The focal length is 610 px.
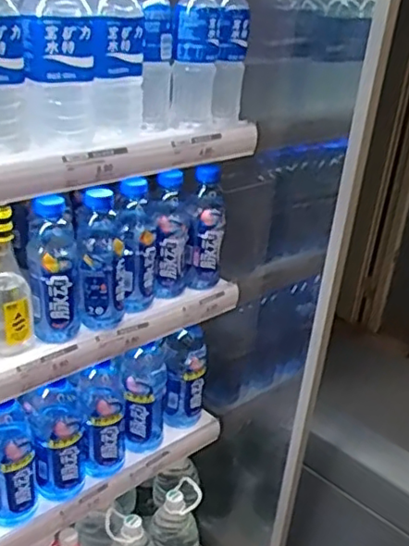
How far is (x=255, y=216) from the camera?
3.737 ft

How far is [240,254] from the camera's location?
44.43 inches

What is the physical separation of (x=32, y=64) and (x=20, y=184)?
14.4 centimetres

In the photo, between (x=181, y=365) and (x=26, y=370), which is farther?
(x=181, y=365)

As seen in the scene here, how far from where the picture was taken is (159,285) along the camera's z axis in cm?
103.0

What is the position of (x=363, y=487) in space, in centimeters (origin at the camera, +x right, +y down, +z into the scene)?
(29.2, 39.5, 111.6)

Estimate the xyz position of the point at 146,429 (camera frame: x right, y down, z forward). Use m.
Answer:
(-0.109, 0.295, 1.125)

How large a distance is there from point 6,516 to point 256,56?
2.722 ft

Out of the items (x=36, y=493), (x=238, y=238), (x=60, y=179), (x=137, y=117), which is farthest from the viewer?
(x=238, y=238)

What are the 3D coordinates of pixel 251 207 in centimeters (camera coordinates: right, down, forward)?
(8.3, -11.7, 112.9)

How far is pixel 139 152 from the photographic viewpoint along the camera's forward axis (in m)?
0.83

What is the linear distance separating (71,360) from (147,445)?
1.073 ft

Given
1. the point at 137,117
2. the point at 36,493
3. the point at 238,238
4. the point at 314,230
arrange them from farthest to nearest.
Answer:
the point at 314,230
the point at 238,238
the point at 36,493
the point at 137,117

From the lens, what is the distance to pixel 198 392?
1200mm

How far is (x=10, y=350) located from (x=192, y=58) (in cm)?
49.6

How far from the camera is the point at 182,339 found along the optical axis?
114.4 centimetres

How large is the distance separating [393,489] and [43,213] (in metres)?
0.77

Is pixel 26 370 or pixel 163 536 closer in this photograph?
pixel 26 370

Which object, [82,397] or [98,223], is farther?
[82,397]

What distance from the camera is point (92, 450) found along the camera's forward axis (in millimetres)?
1028

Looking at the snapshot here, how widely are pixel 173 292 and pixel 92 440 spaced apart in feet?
0.95

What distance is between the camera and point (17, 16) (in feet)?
2.34

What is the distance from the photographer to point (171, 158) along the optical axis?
88.2 cm
